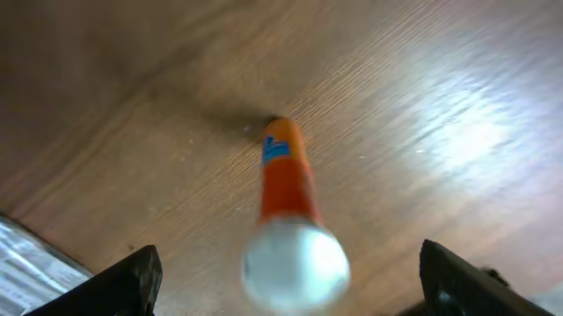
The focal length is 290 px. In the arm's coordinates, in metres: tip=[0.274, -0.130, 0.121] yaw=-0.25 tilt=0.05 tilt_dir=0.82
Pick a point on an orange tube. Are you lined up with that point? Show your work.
Orange tube: at (286, 179)
Where the gripper would land: (278, 261)
Error right in the image: about 0.004 m
Error up in the image: about 0.013 m
Image right, in the arm's axes = (cos(yaw), sin(yaw)) = (cos(-0.25), sin(-0.25)) = (0.969, -0.247)
Image up, in the arm's axes = (-sin(yaw), cos(yaw)) = (0.247, 0.969)
Move = error right * image right + error up * image up = 0.004 * (0.969, -0.247) + 0.013 * (0.247, 0.969) = (0.007, 0.012) m
Target = tip + move = (0.274, -0.130) + (0.007, 0.012) = (0.281, -0.118) m
Distance to move = sqrt(0.007^2 + 0.012^2) = 0.014 m
Lined up (within 0.02 m)? 0.014 < 0.02, so yes
